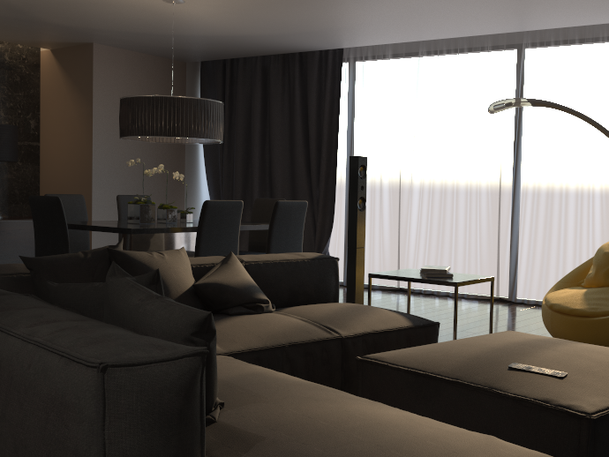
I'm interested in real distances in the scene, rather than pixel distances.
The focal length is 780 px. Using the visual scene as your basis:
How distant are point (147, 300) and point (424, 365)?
1.20m

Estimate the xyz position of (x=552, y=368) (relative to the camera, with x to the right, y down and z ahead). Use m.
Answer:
(0.89, 0.50, 2.75)

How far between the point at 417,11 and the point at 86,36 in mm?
3411

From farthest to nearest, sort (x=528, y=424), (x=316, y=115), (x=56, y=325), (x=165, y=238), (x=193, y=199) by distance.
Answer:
(x=193, y=199)
(x=316, y=115)
(x=165, y=238)
(x=528, y=424)
(x=56, y=325)

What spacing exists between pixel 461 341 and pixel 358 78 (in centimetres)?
550

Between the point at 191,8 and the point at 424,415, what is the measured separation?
4544 millimetres

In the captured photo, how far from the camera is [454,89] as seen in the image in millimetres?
7730

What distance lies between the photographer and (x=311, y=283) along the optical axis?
4.41 metres

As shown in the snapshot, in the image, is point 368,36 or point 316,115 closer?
point 368,36

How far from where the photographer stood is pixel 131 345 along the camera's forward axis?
1761 mm

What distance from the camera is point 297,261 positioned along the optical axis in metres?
4.40

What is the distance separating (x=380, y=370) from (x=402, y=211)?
16.9 ft

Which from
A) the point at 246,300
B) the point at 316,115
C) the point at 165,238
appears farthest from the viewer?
the point at 316,115

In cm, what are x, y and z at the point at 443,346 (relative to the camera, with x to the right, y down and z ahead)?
(57, 48, 317)

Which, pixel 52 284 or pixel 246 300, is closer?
pixel 52 284

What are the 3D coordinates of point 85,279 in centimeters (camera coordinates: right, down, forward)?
(-95, 22, 343)

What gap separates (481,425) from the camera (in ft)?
8.57

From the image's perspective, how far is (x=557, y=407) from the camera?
2.41m

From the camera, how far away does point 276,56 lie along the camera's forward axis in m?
8.70

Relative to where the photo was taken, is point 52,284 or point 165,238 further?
point 165,238

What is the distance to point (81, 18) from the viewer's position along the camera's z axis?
693cm

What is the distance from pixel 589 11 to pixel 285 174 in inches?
151

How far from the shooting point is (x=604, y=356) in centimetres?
293
